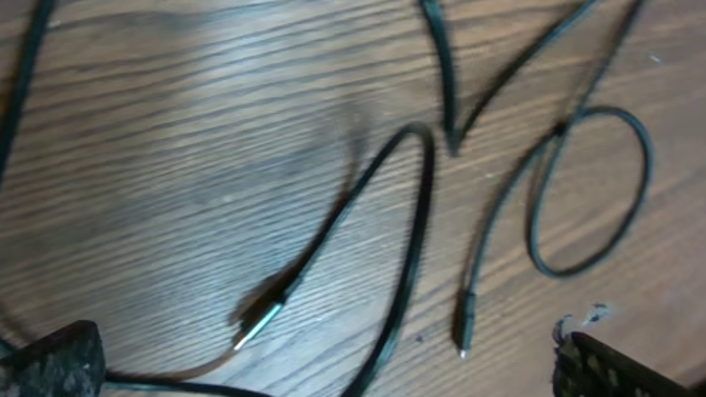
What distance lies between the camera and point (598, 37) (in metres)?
0.228

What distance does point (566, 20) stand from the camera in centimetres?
21.6

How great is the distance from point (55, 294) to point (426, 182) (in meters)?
0.168

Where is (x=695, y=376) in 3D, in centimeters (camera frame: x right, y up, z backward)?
(27.3, -14.2, -38.2)

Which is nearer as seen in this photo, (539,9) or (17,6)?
(17,6)

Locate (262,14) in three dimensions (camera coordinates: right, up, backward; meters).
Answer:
(-0.034, 0.069, -0.172)

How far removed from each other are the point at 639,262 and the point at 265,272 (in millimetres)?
243

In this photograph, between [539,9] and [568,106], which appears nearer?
[539,9]

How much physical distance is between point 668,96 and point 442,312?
0.172m

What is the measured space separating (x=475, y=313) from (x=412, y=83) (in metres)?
0.140

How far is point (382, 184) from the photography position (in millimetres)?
217

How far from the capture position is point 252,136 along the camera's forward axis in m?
0.187

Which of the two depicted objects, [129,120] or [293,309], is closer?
[129,120]

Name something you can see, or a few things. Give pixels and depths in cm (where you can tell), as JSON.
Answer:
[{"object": "cables", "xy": [335, 222]}, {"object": "wooden worktop", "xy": [193, 72], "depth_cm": 17.1}]

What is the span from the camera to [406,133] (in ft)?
0.693

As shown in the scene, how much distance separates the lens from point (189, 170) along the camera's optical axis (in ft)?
0.602

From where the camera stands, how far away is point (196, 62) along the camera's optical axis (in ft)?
0.556

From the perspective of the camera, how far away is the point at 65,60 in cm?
15.5
